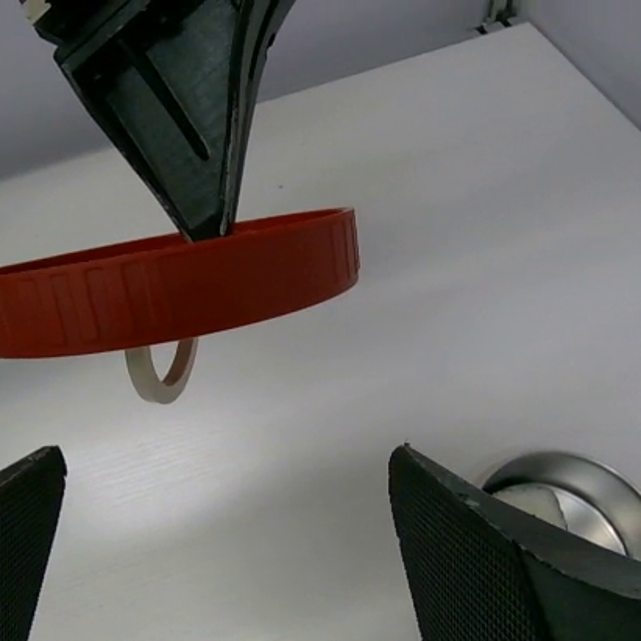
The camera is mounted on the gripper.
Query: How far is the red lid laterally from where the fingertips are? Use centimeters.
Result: The side-to-side move that centers the gripper on the red lid is 1.2 cm left.
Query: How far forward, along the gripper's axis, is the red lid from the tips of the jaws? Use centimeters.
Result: In the gripper's forward direction, the gap from the tips to the red lid measures 1.3 cm.
